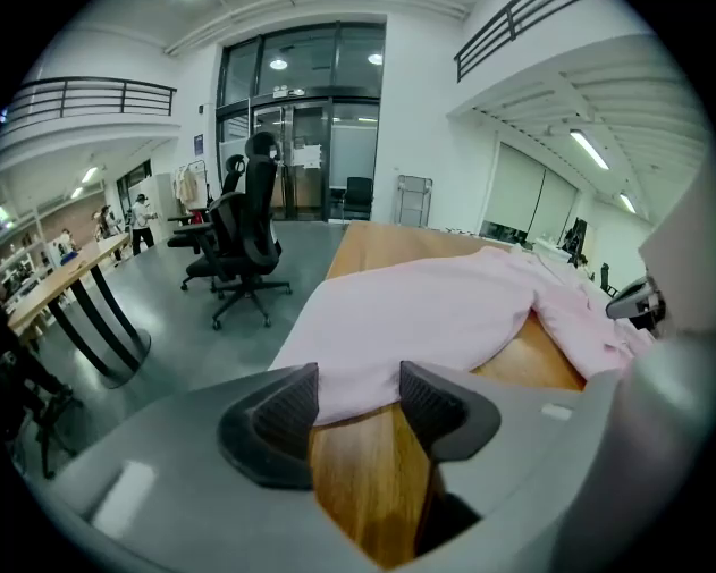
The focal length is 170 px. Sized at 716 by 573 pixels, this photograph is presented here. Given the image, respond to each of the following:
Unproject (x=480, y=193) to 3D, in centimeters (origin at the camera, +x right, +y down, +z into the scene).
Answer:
(251.9, -189.3, 280.1)

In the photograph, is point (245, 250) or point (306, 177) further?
point (306, 177)

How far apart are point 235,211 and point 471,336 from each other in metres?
1.103

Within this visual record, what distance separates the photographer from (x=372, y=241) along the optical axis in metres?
0.355

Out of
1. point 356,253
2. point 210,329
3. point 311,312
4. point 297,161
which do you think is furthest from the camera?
point 297,161

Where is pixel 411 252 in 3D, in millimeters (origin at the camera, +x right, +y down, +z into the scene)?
(104, -66, 322)

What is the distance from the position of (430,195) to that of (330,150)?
2.147 meters

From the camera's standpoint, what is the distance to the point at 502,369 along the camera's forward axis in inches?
4.70

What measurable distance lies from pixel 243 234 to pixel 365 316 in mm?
993

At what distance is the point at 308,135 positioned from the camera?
2.603m

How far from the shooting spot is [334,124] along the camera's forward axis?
8.298ft

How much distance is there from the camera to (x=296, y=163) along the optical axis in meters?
2.906

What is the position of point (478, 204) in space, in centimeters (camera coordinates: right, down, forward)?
(251.5, -169.1, 293.3)

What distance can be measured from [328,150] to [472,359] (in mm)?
3851

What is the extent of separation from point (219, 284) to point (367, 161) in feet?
10.671

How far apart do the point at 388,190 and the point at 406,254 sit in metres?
3.177

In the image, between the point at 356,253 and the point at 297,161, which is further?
the point at 297,161

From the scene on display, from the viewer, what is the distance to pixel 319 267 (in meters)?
2.050

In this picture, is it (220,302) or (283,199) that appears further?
(283,199)

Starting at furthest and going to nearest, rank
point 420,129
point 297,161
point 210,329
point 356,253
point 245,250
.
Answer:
1. point 297,161
2. point 420,129
3. point 210,329
4. point 245,250
5. point 356,253

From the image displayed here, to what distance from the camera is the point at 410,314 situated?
0.547ft

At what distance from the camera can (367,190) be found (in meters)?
3.028

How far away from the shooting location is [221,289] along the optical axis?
1.319 meters
